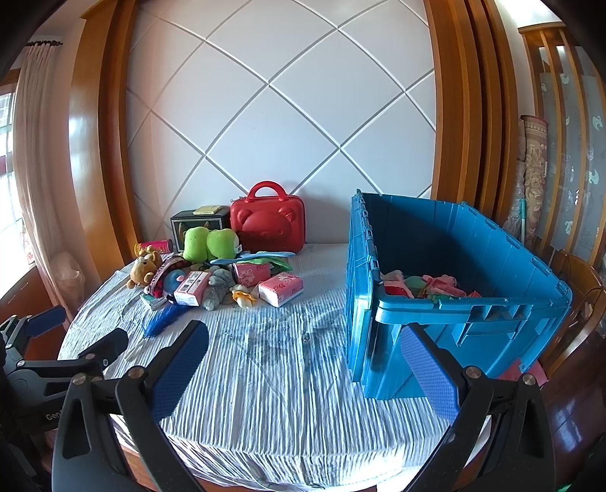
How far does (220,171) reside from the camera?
0.954 metres

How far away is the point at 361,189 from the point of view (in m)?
0.987

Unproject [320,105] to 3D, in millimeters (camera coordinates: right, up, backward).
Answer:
(75, 629, -820)

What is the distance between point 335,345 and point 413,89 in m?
1.074

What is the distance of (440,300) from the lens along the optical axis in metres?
0.237

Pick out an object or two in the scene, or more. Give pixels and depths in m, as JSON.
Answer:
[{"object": "green plush", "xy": [210, 242], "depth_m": 0.771}, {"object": "blue crate", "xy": [455, 303], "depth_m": 0.231}, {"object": "brown teddy", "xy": [142, 271], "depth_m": 0.721}, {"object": "red case", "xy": [269, 223], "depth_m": 0.881}]

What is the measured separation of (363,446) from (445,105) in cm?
115.4

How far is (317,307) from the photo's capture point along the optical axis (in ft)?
2.238

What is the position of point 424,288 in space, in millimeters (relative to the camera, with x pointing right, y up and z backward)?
(344, -90, -592)

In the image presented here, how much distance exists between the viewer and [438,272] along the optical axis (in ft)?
2.541

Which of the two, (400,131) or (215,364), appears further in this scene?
(400,131)

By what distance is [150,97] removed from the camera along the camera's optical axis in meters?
0.752

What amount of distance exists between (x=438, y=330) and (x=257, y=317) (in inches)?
19.57

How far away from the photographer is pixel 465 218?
24.61 inches

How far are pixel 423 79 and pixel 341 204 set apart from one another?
0.750 m

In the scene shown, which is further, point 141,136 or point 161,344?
point 141,136

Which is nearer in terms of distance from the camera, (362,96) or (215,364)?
(215,364)

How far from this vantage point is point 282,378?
46.4 cm
